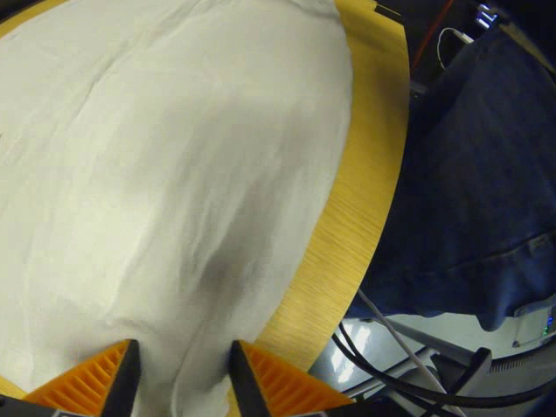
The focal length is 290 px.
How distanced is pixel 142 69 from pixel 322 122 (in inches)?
5.91

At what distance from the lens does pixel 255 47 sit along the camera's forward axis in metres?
0.224

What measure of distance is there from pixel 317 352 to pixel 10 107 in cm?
31.3

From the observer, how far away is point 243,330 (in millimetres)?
134

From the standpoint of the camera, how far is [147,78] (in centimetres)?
18.2

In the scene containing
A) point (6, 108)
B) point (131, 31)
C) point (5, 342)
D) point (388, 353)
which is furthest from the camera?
point (388, 353)

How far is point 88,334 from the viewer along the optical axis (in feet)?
0.352

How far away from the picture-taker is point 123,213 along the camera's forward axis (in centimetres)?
13.7

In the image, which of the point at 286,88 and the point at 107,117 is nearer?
the point at 107,117

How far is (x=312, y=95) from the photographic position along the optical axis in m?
0.213

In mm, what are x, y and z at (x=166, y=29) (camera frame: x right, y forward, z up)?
(-90, 213, 211)

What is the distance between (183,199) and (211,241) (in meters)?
0.032

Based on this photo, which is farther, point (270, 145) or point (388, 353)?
point (388, 353)

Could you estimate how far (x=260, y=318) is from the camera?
138 mm

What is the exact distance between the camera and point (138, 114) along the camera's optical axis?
0.165 meters

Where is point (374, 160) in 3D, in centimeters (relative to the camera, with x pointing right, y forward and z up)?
(7.6, 20.4, 4.2)

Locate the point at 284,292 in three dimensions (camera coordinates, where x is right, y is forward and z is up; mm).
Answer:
(5, 147, -51)

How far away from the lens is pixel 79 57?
0.180 meters

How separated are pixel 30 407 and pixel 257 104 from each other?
0.750ft

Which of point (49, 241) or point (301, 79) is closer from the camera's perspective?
point (49, 241)

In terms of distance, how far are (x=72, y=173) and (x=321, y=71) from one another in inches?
8.95

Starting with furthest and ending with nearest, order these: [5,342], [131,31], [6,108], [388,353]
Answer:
[388,353] > [131,31] > [6,108] > [5,342]

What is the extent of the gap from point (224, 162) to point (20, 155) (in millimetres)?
146
